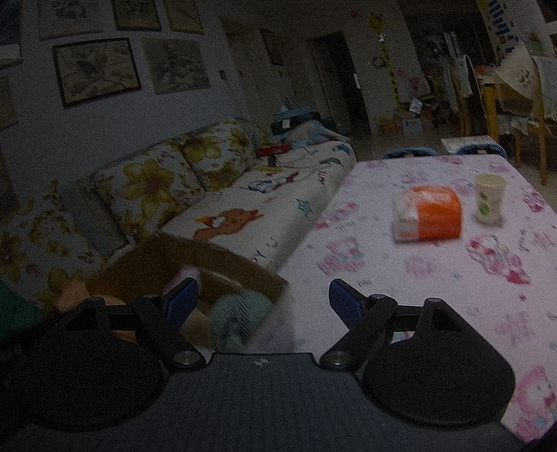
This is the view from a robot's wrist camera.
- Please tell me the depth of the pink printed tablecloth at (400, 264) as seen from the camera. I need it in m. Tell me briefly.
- 0.28 m or so.
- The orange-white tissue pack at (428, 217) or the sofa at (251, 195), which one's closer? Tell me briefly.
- It's the orange-white tissue pack.
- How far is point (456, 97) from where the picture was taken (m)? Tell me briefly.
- I'd estimate 1.44 m.
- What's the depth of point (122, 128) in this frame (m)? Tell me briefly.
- That's 1.07 m.
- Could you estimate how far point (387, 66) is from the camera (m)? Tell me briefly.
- Around 2.56 m.
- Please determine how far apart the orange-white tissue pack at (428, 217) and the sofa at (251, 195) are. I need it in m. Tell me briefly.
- roughly 0.78 m
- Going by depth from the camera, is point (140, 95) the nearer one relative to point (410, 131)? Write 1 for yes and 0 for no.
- 1
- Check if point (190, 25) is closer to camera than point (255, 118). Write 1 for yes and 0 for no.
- 1
